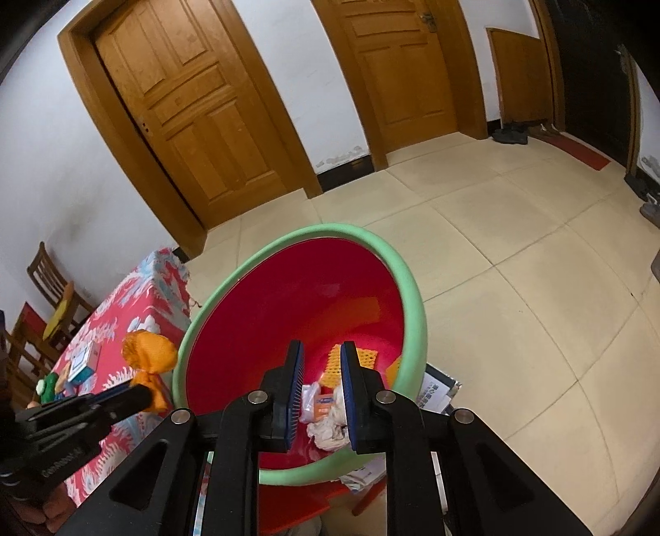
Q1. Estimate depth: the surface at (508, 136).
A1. 1212 mm.

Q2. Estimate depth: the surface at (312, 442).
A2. 313 mm.

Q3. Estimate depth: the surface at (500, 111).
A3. 1215 mm.

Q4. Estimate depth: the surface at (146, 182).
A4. 1162 mm.

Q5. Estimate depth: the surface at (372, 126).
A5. 1250 mm.

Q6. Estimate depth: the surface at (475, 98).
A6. 1154 mm.

